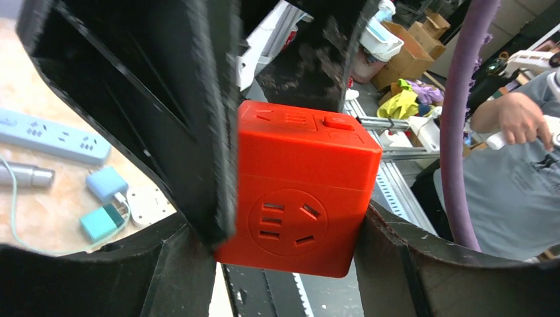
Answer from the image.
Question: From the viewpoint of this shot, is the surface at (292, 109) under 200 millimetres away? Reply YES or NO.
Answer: YES

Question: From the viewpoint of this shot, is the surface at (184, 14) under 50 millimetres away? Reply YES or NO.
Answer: NO

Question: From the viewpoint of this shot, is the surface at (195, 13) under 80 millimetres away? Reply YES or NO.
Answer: YES

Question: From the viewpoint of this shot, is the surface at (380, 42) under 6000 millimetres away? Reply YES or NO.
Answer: YES

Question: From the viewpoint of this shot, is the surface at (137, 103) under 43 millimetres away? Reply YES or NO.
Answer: NO

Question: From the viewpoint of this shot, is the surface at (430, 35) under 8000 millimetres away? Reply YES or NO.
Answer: YES

